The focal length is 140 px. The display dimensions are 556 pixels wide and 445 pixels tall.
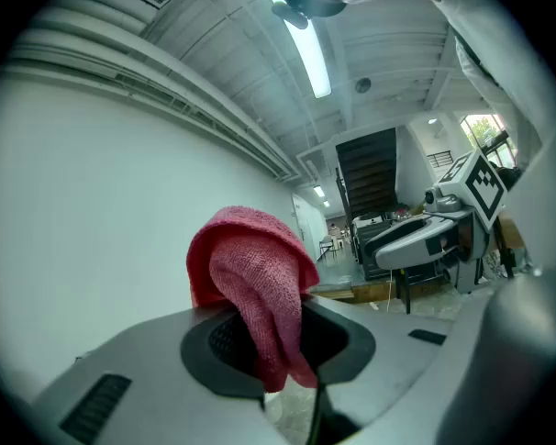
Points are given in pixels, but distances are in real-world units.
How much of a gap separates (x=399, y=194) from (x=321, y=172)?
2.037 metres

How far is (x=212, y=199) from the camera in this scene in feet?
4.497

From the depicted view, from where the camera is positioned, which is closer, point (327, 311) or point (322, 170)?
point (327, 311)

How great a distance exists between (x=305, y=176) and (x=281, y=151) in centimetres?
150.3

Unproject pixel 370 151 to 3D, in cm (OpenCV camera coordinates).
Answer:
(185.8, -143.5, 234.9)

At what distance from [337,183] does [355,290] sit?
2.981 meters

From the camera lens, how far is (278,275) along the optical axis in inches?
2.77

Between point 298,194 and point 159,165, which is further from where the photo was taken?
point 298,194

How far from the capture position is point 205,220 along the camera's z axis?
4.064ft

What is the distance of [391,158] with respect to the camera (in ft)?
7.375

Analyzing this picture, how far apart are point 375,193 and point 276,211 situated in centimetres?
252.7

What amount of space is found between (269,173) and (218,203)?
1623 millimetres

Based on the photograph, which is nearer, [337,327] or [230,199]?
[337,327]

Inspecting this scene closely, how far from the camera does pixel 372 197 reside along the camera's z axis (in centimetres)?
313.3

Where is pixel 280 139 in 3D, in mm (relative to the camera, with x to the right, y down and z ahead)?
(44, -1470, 2266)

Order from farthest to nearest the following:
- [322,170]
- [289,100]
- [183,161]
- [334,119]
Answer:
1. [322,170]
2. [334,119]
3. [289,100]
4. [183,161]

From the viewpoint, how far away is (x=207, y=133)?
4.848 ft

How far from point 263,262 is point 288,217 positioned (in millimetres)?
3034

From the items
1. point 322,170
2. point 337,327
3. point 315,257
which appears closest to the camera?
point 337,327

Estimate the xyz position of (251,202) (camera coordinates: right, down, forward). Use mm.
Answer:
(-383, -298, 2003)

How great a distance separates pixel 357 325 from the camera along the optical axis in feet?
0.178

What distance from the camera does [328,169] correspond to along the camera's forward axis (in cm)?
334.6

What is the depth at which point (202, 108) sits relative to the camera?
1051mm
